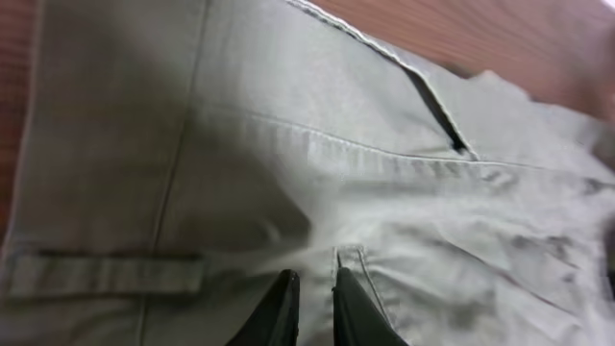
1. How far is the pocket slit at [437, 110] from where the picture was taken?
It's roughly 23.3 cm from the lens.
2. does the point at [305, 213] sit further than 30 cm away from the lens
no
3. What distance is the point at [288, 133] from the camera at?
16.1 cm or so.
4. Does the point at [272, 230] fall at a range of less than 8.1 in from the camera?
yes
